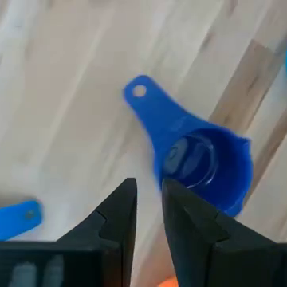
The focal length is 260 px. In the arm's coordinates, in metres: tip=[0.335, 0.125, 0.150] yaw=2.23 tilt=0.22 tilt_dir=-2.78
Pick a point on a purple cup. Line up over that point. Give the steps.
Purple cup: at (202, 162)
Spot straight below the gripper: (128, 143)
Error right in the image ≈ 0.079 m
Error up in the image ≈ -0.022 m
Image right, in the arm's axes = (cos(yaw), sin(yaw)) = (cos(2.23), sin(2.23)) = (-0.612, 0.790)
Image up, in the arm's axes = (-sin(yaw), cos(yaw)) = (-0.790, -0.612)
Move = error right × image right + error up × image up = 0.079 × (-0.612, 0.790) + (-0.022) × (-0.790, -0.612) = (-0.031, 0.076) m
Target = tip + move = (0.335, 0.125) + (-0.031, 0.076) = (0.304, 0.201) m
Length of the move = √((-0.031)² + 0.076²) = 0.082 m
Lined up before the move (within 0.02 m)? 0.082 ≥ 0.02, so no
